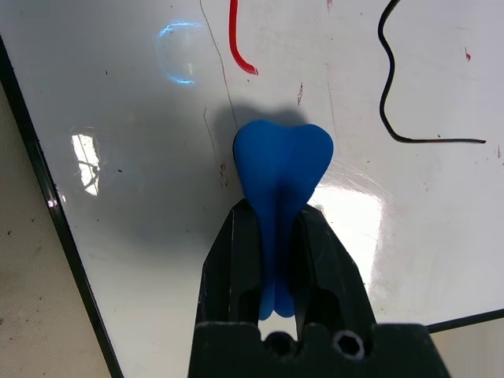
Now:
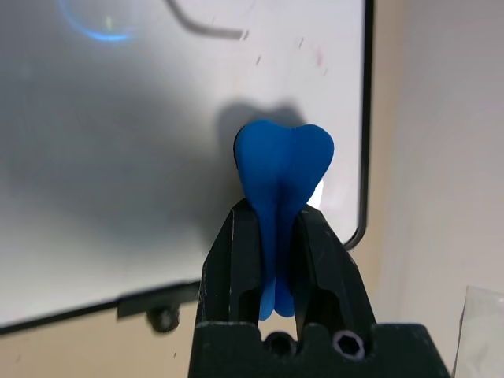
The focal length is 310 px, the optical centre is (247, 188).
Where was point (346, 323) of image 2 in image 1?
on the gripper
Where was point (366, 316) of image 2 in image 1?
on the gripper
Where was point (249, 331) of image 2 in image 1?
on the gripper
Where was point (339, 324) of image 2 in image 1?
on the gripper
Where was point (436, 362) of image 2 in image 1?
on the gripper
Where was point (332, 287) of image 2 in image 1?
on the gripper
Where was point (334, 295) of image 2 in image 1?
on the gripper
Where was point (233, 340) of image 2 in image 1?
on the gripper
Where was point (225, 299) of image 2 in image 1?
on the gripper
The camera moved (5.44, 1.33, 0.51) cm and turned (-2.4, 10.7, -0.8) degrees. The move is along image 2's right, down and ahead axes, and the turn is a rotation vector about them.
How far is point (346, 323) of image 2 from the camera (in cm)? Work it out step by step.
Match in image 1: it moves with the camera, so can't triangulate
Estimated depth ≈ 7.2 cm
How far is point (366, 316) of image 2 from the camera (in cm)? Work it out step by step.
Match in image 1: it moves with the camera, so can't triangulate
Estimated depth ≈ 7.4 cm
